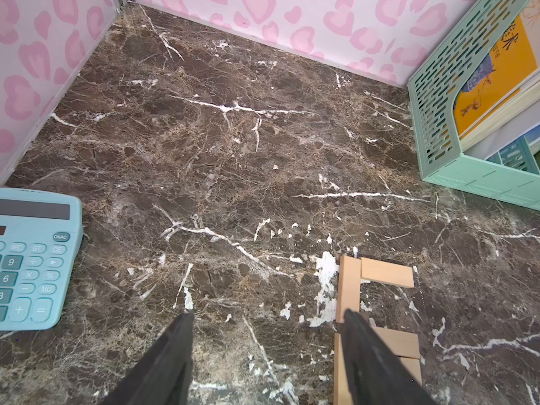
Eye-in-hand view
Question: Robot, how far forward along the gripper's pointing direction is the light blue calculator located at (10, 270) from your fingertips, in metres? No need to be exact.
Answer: 0.14 metres

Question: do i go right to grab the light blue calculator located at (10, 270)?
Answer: nope

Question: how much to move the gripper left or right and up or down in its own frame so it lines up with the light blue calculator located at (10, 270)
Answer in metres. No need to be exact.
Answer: 0.29 metres left / 0.11 metres down

